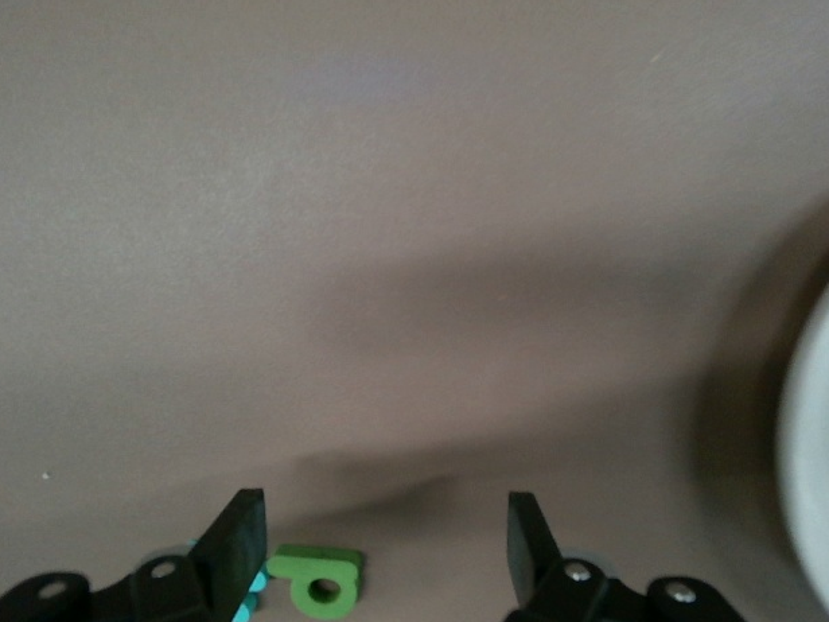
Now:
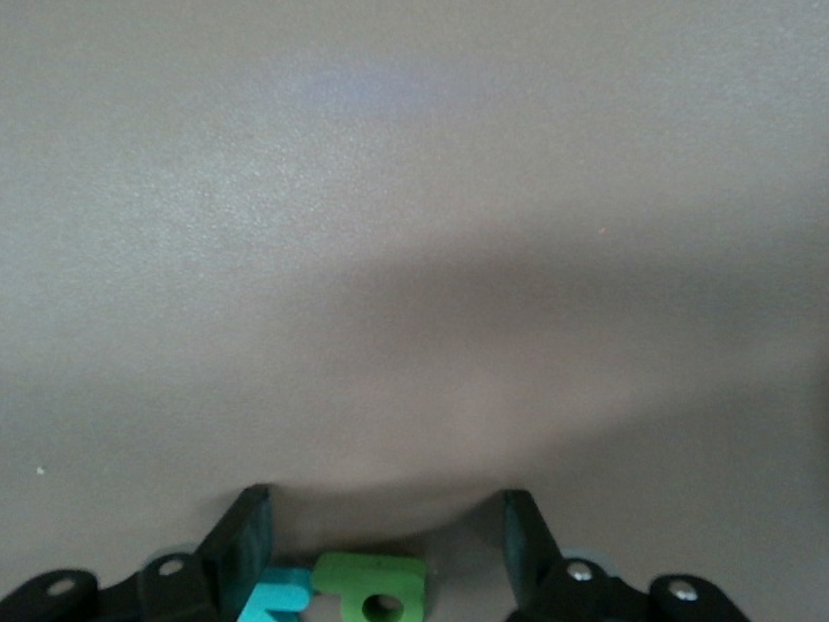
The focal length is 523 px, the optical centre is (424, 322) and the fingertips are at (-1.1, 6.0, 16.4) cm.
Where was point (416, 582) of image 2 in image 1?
[352, 569]
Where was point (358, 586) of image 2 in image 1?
[305, 571]
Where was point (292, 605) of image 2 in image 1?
[252, 587]
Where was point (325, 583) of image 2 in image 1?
[278, 569]
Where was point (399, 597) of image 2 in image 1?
[337, 580]
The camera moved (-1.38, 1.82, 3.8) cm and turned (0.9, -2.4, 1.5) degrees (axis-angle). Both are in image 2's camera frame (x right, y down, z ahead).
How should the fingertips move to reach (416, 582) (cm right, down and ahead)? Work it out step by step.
Same point in image 1: (352, 569)
Lens distortion: small
With the camera's turn undone = (352, 569) rotated by (-0.9, 2.4, -1.5) degrees = (380, 579)
Disparity in x = 380 − 416 = -36 px
Pixels from centre = 380 − 424 = -44 px
Depth = (focal length × move right − pixels from centre × move ahead) ÷ disparity = (523 × (-1.38) − (-44) × 3.8) ÷ (-36) = (-721.74 − (-167.2)) ÷ (-36) = -554.54 ÷ (-36) = 15.4 cm
Right of the camera = (x − centre x) × depth ÷ focal length = (416 − 424) × 15.4 ÷ 523 = -0.2 cm
Down from the camera = (y − centre y) × depth ÷ focal length = (582 − 322) × 15.4 ÷ 523 = 7.7 cm
From the fingertips = (right, down, depth) − fingertips = (-0.2, 7.7, 15.4) − (-1.1, 6.0, 16.4) = (0.9, 1.7, -1.0) cm
Would the fingertips close on that exact spot? maybe
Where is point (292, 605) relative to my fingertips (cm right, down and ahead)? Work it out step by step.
Same point in image 1: (252, 587)
Lens distortion: small, but there's too little parallax to triangulate reliably
Estimated depth ≈ 14.8 cm
Right of the camera = (x − centre x) × depth ÷ focal length = (292 − 424) × 14.8 ÷ 523 = -3.7 cm
Down from the camera = (y − centre y) × depth ÷ focal length = (605 − 322) × 14.8 ÷ 523 = 8.0 cm
From the fingertips = (right, down, depth) − fingertips = (-3.7, 8.0, 14.8) − (-1.1, 6.0, 16.4) = (-2.6, 2.0, -1.6) cm
Would the fingertips close on that exact spot? no
